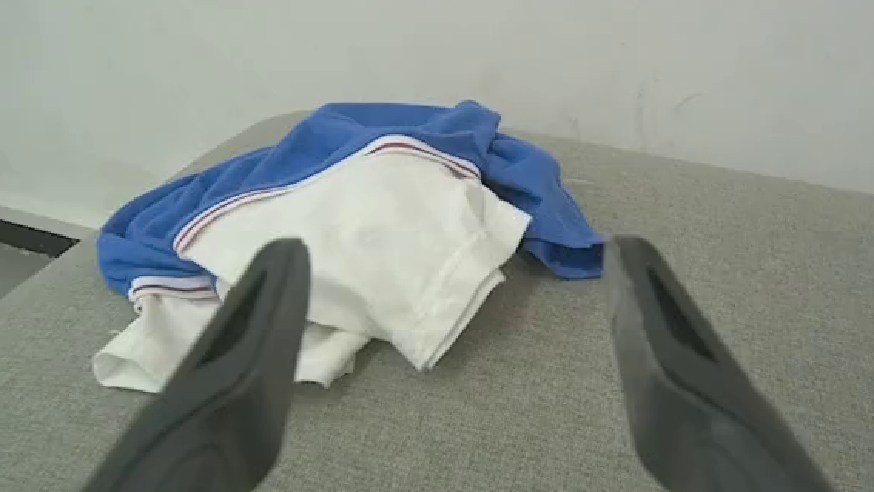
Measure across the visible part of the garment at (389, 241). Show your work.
True span ~ 25.1 cm
Opposite edges: (98, 254), (594, 232)
Apparent span = sqrt((594 - 98)**2 + (254 - 232)**2) = 496 px
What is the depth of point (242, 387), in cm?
7.7
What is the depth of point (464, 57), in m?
0.718
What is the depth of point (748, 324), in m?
0.348
